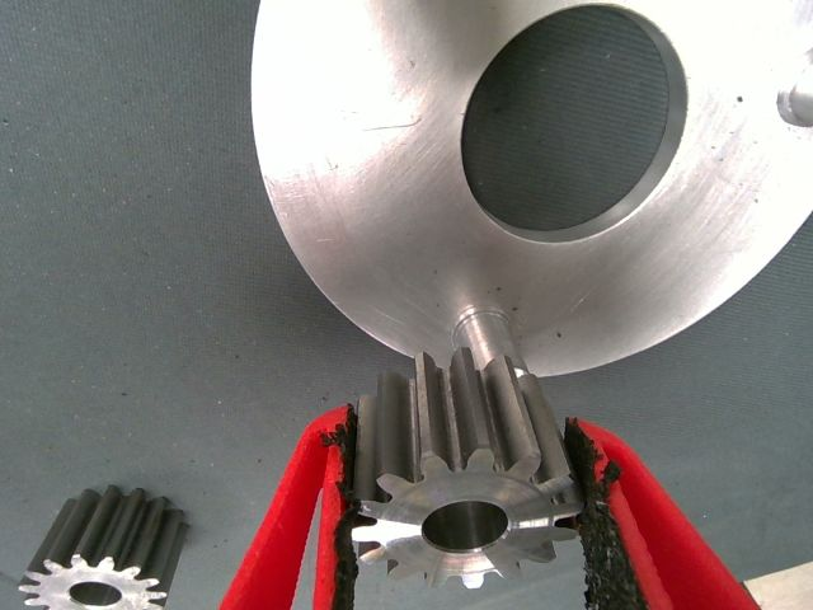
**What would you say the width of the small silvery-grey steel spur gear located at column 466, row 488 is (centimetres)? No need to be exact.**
3cm.

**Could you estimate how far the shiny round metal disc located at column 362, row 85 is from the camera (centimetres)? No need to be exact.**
9cm.

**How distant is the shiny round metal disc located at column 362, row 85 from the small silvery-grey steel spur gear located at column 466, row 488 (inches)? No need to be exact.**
3in.

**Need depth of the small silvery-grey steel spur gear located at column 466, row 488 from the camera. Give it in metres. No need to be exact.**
0.08m.

